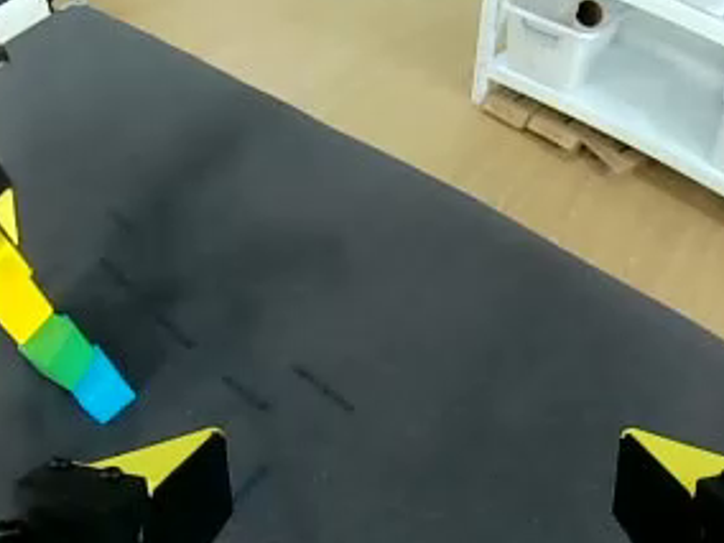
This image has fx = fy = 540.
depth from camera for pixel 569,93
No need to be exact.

138 cm

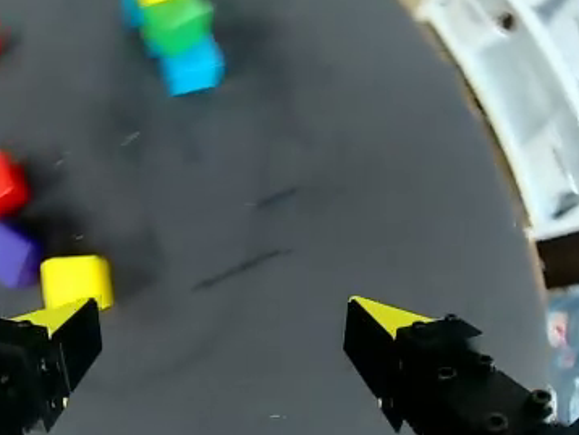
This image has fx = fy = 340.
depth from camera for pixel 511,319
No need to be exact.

28 cm

